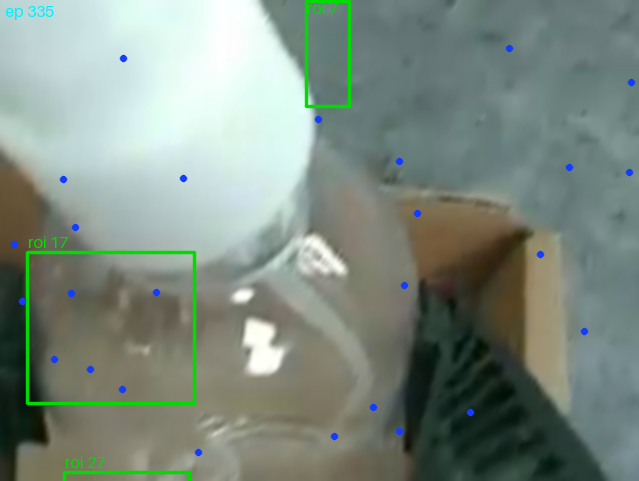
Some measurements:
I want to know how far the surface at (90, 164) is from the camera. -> 73 millimeters
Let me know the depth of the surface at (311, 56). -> 221 millimeters
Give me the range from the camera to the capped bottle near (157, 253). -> 83 millimeters
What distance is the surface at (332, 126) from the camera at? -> 215 millimeters
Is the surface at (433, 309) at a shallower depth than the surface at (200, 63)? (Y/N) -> N
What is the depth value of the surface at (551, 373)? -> 156 millimeters
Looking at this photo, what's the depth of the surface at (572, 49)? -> 223 millimeters
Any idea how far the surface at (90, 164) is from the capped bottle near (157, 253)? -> 12 millimeters
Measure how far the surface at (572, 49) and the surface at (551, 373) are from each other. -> 90 millimeters
